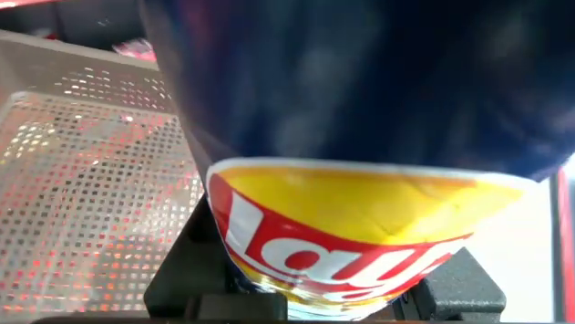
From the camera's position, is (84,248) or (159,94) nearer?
(84,248)

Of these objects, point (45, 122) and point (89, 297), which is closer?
point (89, 297)

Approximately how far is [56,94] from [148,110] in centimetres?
12.4

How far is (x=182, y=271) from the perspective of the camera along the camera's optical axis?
0.078 meters

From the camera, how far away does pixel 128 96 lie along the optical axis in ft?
1.460

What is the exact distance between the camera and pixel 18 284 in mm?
318

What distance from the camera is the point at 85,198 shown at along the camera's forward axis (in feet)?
1.240

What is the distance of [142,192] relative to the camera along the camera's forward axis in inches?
15.28

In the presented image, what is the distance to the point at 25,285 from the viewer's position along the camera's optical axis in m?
0.320

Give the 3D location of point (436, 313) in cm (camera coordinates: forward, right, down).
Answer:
(7.4, 3.7, 3.7)

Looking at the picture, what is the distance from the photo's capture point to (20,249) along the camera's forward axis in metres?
0.335

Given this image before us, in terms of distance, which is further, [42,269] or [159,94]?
[159,94]

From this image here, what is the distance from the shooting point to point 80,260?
34.8cm

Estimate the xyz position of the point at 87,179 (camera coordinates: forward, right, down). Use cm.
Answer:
(39.0, -25.9, 2.2)

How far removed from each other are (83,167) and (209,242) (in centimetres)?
39.8

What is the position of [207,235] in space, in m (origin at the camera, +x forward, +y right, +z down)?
(0.087, -0.023, 0.021)

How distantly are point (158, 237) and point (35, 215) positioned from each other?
141 mm

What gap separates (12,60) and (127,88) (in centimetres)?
13.7

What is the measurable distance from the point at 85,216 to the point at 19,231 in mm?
63

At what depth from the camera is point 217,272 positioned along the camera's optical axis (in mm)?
79
